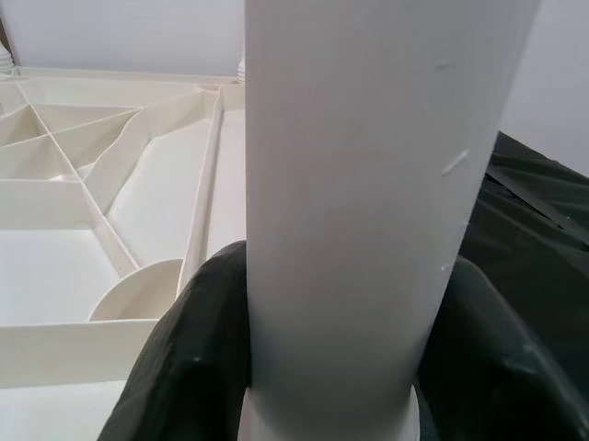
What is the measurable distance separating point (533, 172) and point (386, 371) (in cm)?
33.8

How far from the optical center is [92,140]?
31.5cm

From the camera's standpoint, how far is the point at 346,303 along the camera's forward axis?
0.057 meters

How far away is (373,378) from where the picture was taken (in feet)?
0.209

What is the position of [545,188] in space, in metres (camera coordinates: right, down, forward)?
(0.205, -0.022, 0.303)

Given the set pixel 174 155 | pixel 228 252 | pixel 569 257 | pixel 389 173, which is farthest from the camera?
pixel 174 155

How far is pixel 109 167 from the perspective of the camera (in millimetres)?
276

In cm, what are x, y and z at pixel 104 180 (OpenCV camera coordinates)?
(-13.4, -2.5, 26.3)

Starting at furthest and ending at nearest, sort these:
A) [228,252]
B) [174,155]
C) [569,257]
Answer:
1. [174,155]
2. [569,257]
3. [228,252]

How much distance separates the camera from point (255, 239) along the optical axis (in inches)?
2.37

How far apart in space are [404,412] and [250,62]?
0.068 m

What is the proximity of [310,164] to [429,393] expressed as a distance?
47 mm

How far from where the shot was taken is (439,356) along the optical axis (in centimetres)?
6.4

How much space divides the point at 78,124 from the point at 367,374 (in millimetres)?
351

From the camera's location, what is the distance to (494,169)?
0.325 metres

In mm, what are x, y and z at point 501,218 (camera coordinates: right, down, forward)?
(145, 2, 260)

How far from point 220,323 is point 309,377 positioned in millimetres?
19

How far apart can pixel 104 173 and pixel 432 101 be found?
0.269 meters

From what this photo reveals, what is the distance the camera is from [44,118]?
332mm

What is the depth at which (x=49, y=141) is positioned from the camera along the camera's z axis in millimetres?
299

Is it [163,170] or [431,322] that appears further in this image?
[163,170]

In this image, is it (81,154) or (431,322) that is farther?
(81,154)

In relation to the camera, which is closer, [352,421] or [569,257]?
[352,421]
